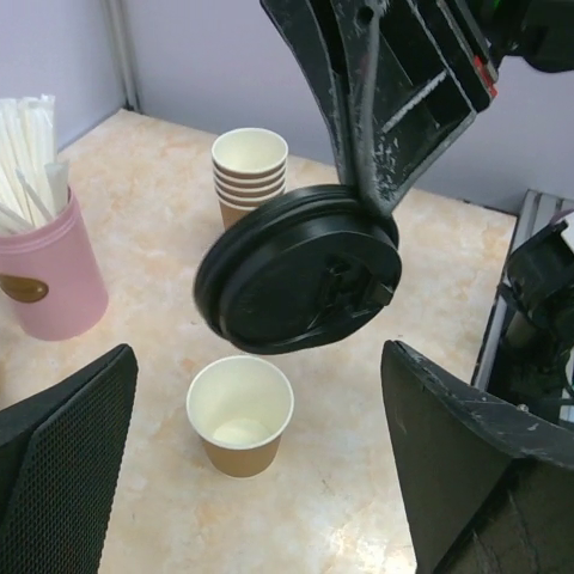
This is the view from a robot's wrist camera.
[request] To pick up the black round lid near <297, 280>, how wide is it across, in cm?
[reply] 8.2 centimetres
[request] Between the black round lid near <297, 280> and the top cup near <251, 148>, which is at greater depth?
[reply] the top cup
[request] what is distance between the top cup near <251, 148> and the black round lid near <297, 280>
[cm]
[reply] 43.5 centimetres
